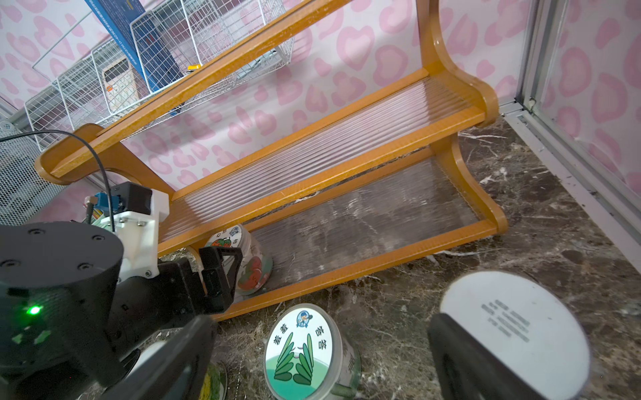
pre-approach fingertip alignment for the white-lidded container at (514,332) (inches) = 5.6 right and 2.5 down
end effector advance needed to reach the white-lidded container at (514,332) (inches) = 1.7
